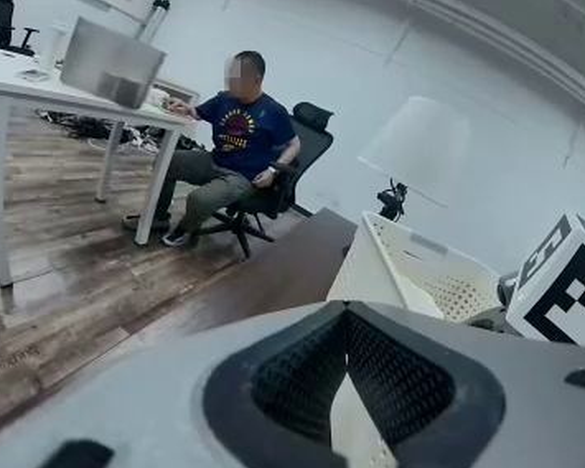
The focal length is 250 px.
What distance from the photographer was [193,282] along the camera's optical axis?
1.34m

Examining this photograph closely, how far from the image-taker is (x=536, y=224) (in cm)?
200.1

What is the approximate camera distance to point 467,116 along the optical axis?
6.658ft

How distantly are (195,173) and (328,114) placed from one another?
96.9 centimetres

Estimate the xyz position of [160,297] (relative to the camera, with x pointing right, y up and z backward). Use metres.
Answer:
(-0.622, -0.312, -1.163)

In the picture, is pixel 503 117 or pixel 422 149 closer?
pixel 422 149

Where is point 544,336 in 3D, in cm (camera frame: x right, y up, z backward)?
(12.6, -6.3, -8.9)

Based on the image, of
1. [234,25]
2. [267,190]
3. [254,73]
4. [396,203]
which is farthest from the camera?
[234,25]

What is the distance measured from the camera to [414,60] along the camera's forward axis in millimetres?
2076

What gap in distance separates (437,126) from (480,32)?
2591 mm

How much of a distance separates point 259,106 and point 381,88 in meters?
1.78

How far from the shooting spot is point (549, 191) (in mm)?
1853

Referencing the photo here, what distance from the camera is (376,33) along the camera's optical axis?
7.022 ft

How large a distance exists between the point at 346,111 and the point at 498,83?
1.81 metres

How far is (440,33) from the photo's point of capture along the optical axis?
1877 mm

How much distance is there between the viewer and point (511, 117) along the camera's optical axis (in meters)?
1.84

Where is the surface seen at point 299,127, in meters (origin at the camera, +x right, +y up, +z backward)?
(0.030, 0.759, -1.678)

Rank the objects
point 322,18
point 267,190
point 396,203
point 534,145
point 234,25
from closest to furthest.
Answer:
1. point 396,203
2. point 267,190
3. point 534,145
4. point 322,18
5. point 234,25

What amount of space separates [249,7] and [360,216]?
3243 millimetres

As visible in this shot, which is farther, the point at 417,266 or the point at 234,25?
the point at 234,25

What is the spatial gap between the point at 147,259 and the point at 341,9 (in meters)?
3.25

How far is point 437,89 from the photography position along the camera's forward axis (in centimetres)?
207.5

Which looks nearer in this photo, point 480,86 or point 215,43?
point 480,86
